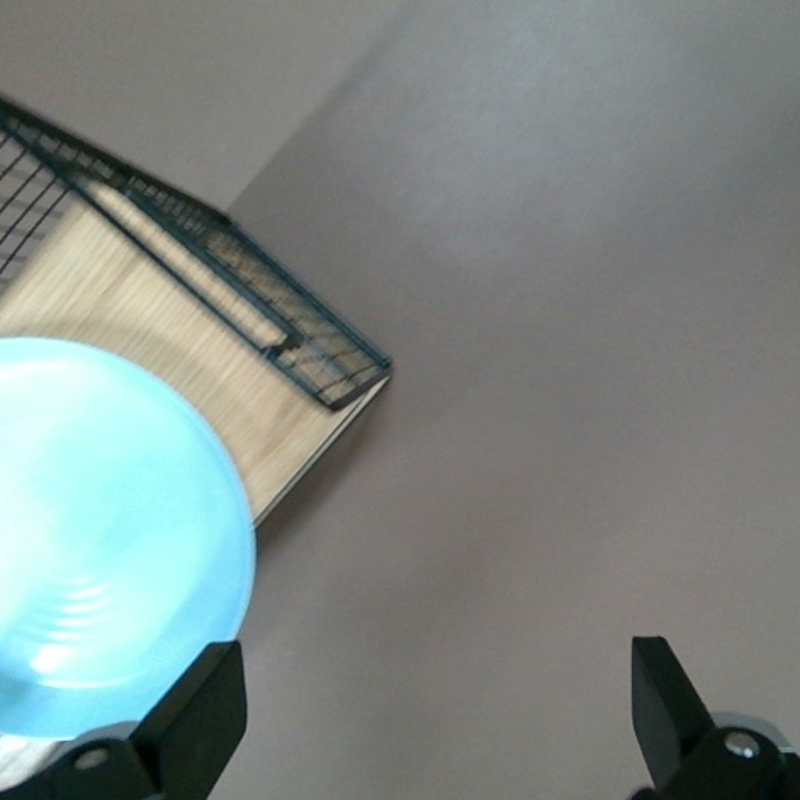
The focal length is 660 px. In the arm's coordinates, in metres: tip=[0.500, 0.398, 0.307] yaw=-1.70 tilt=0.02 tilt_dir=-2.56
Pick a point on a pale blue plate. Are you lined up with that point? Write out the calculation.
Pale blue plate: pixel (94, 534)
Spot straight below the gripper: (455, 435)
Error right in the image ~ -0.167 m
Error up in the image ~ -0.014 m
Image right, in the arm's axes = (cos(yaw), sin(yaw)) = (cos(-1.70), sin(-1.70)) = (-0.129, -0.992)
Image up, in the arm's axes = (-sin(yaw), cos(yaw)) = (0.992, -0.129)
Move = error right * image right + error up * image up = -0.167 * (-0.129, -0.992) + (-0.014) * (0.992, -0.129) = (0.008, 0.167) m
Goal = tip + move = (0.500, 0.398) + (0.008, 0.167) = (0.508, 0.565) m
Length of the move = sqrt(0.008**2 + 0.167**2) = 0.167 m
Lined up (within 0.02 m)? 0.167 >= 0.02, so no
